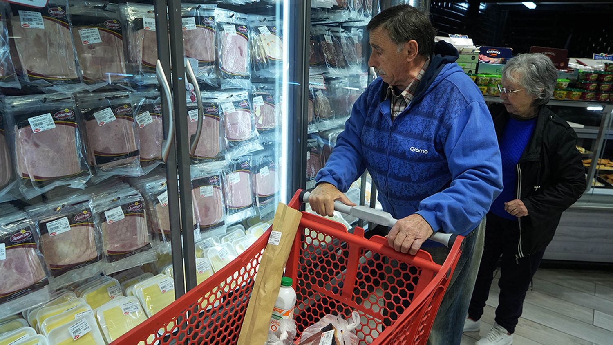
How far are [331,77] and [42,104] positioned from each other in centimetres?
181

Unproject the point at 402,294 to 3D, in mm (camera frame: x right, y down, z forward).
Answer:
(360, 456, 1528)

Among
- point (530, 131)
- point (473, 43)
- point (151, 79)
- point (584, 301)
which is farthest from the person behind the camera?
point (473, 43)

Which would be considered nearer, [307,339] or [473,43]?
[307,339]

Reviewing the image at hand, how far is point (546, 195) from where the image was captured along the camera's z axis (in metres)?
2.18

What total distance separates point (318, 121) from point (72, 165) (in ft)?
5.24

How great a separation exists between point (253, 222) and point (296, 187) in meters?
0.37

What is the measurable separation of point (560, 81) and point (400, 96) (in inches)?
92.1

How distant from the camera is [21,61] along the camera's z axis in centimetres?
141

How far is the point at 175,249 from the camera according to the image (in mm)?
1777

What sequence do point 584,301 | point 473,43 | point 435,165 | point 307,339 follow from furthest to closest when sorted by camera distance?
point 473,43, point 584,301, point 435,165, point 307,339

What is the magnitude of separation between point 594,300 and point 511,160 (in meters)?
1.56

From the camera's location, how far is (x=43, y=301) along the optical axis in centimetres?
158

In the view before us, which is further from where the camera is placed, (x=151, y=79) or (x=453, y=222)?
(x=151, y=79)

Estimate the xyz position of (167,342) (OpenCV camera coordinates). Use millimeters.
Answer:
(-328, 403, 968)

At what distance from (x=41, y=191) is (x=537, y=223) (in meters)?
2.32

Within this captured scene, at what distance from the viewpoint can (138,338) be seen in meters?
0.90

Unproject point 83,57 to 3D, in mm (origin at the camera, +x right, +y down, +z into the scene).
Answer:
(-863, -448, 1587)

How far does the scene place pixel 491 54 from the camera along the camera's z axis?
11.3 ft

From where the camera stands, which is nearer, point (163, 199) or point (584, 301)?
point (163, 199)

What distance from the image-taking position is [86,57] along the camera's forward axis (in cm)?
159

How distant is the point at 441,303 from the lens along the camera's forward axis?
1504mm

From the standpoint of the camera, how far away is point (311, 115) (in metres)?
2.73
